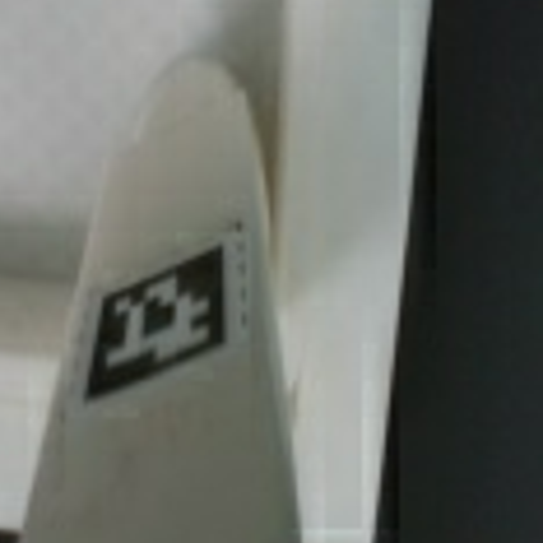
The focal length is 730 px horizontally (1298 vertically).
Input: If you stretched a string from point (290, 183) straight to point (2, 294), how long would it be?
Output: ~0.078 m
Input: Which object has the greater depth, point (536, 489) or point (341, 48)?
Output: Point (536, 489)
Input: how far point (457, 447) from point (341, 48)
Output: ~0.086 m
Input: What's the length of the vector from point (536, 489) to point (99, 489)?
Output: ~0.165 m
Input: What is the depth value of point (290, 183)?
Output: ~0.163 m
